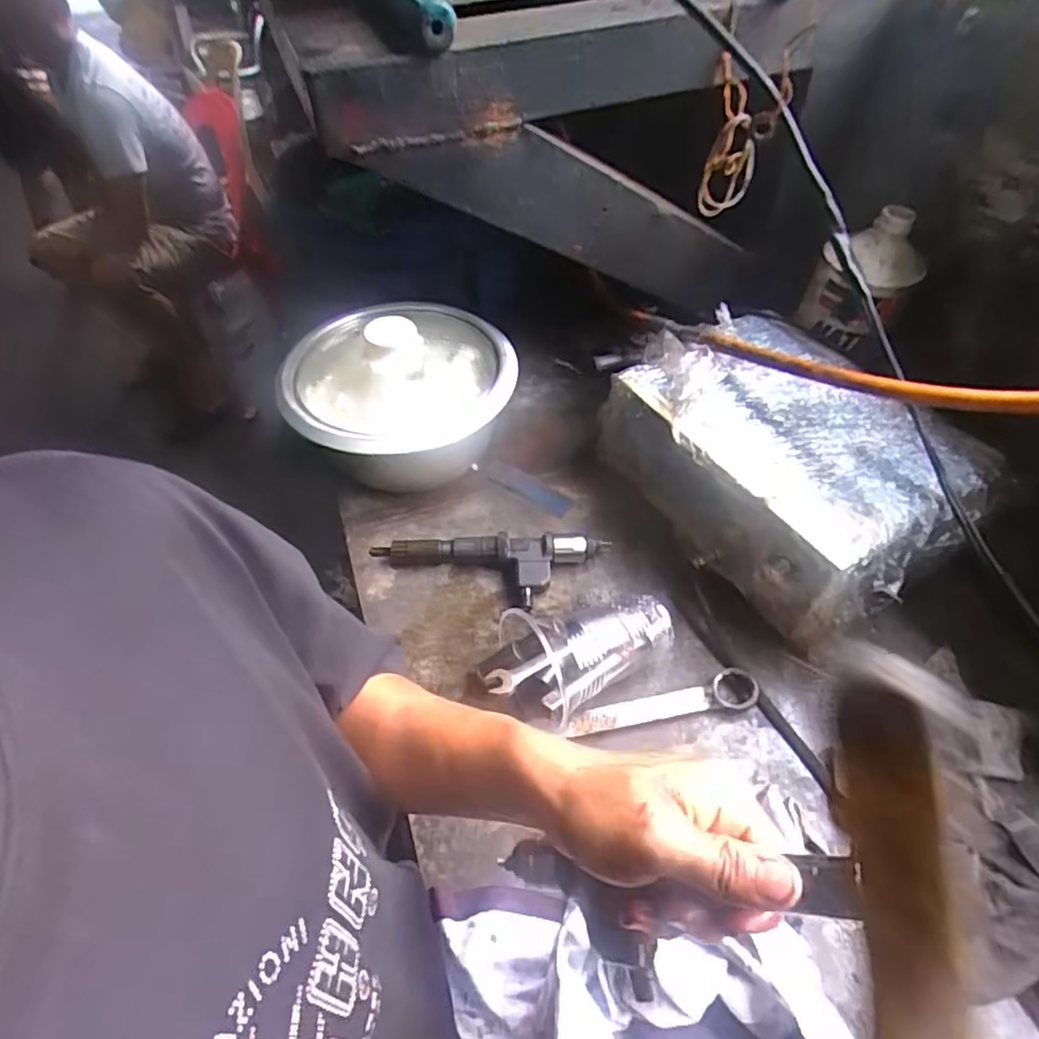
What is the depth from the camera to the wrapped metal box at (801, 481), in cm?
53.4
